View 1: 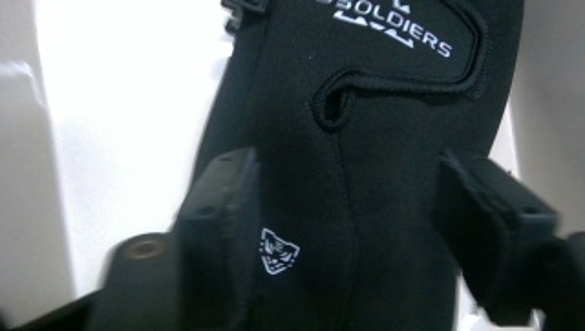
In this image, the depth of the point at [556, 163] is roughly 16.7 centimeters.
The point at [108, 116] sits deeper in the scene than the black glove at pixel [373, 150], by 2.3 centimeters.
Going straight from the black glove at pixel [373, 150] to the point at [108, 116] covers 9.6 centimeters.
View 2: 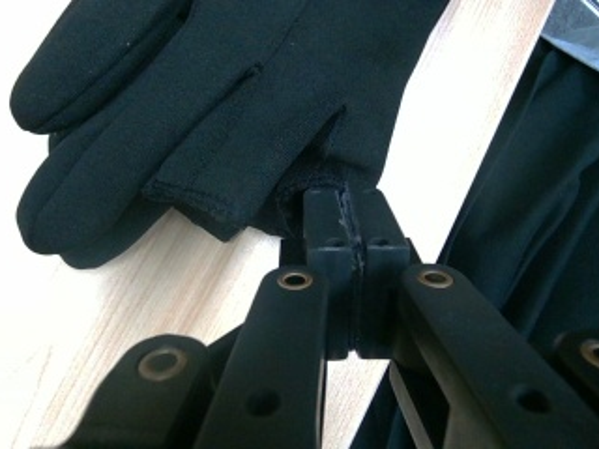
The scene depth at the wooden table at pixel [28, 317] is 14.5 centimeters.
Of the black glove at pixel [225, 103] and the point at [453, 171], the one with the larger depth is the point at [453, 171].
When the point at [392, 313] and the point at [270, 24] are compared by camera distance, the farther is the point at [270, 24].
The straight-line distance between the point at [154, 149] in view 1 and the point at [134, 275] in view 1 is 9.1 centimeters.
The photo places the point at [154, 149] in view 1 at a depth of 15.0 centimeters.
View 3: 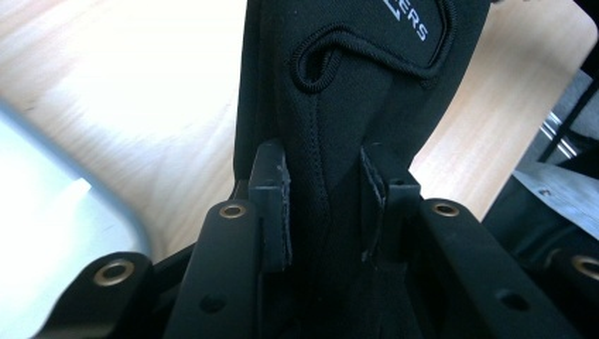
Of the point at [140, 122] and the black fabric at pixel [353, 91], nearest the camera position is the black fabric at pixel [353, 91].
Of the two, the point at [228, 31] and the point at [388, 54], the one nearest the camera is the point at [388, 54].
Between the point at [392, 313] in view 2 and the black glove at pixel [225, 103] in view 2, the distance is 9.0 centimeters.
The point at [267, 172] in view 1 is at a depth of 11.8 centimeters.
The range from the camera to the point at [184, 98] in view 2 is 13.4 centimeters.
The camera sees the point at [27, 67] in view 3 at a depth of 24.2 centimeters.
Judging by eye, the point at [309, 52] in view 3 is 7.7 centimeters from the camera.
